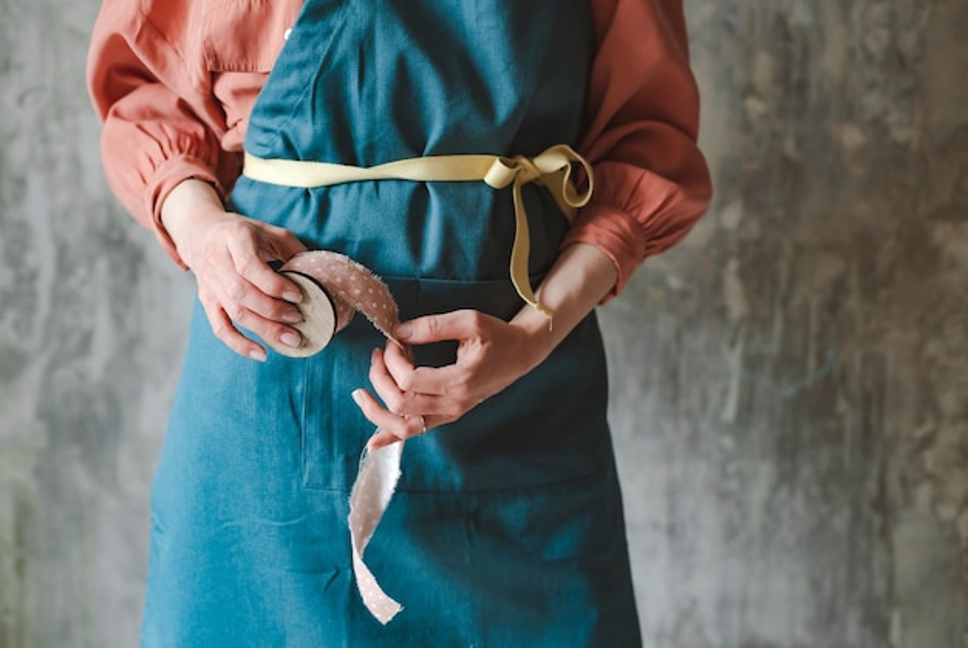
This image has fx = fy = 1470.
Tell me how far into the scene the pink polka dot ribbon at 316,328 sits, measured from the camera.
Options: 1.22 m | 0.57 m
1.22 m

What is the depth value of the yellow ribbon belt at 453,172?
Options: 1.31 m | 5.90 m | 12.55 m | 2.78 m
1.31 m

